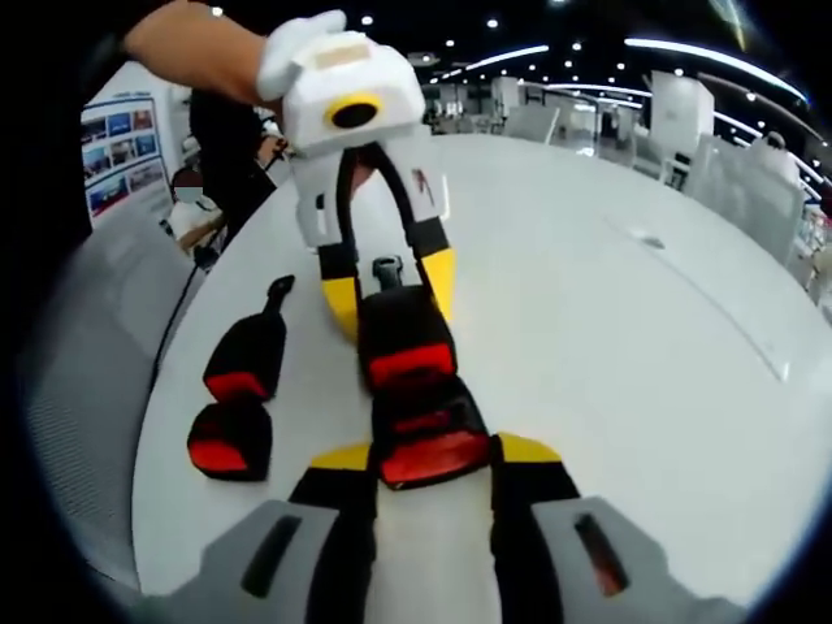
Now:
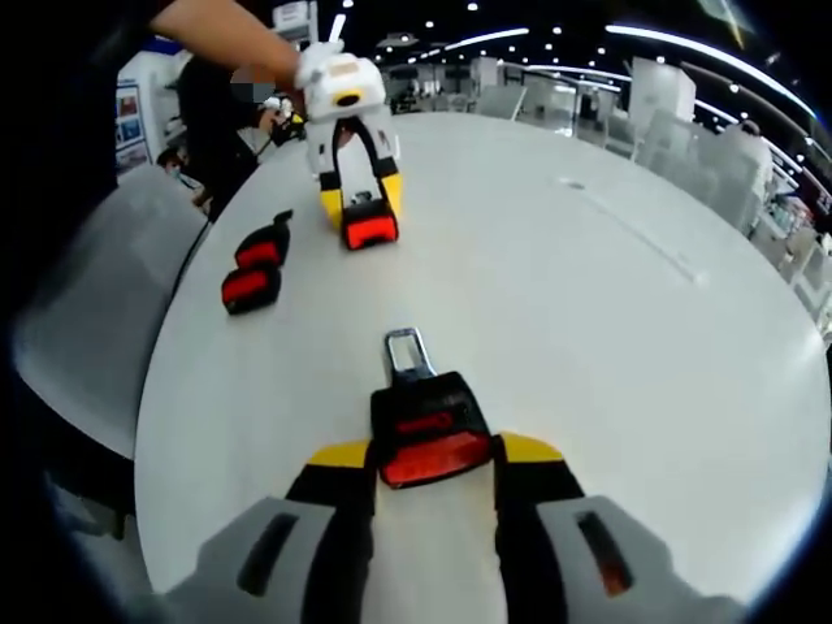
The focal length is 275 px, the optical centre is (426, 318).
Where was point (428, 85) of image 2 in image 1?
[450, 106]
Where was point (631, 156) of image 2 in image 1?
[659, 178]
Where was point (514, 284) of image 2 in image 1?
[611, 480]
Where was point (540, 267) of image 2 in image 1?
[645, 430]
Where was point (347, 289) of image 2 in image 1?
hidden
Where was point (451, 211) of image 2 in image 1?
[507, 303]
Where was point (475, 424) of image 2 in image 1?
on the gripper
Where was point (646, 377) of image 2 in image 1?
out of view
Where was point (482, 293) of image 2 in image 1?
hidden
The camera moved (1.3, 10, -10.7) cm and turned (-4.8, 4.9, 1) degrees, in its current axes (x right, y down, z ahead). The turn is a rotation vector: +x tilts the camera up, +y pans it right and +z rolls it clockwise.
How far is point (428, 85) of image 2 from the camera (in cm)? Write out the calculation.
In image 1: (450, 106)
Lens distortion: too large to triangulate
Depth by eye ≈ 434.9 cm
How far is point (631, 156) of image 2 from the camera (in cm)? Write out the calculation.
In image 1: (659, 178)
Lens distortion: too large to triangulate
Depth by eye ≈ 185.5 cm
